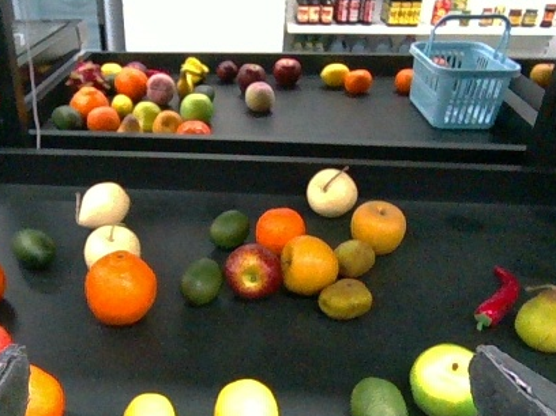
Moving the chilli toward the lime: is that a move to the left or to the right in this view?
Left
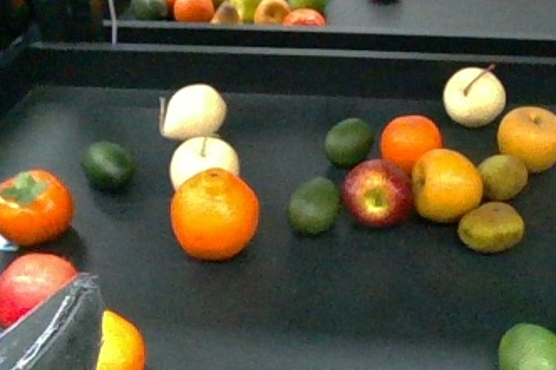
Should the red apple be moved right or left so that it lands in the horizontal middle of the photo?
Left
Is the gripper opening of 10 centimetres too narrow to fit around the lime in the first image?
No
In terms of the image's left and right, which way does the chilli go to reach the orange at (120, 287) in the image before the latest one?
Left
